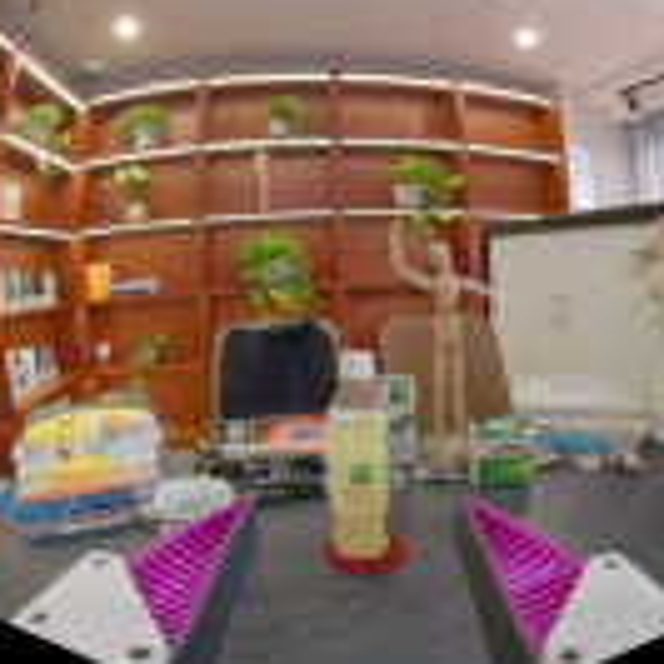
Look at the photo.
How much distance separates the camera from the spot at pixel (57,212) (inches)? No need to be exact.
Roughly 94 in
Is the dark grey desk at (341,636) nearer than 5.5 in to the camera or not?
No
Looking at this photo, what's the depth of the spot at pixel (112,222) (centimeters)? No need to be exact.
Roughly 249 cm
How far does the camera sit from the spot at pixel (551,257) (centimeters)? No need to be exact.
Roughly 116 cm
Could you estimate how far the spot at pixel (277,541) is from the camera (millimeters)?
Roughly 450 mm
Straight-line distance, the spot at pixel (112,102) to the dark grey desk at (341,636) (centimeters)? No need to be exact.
Roughly 298 cm
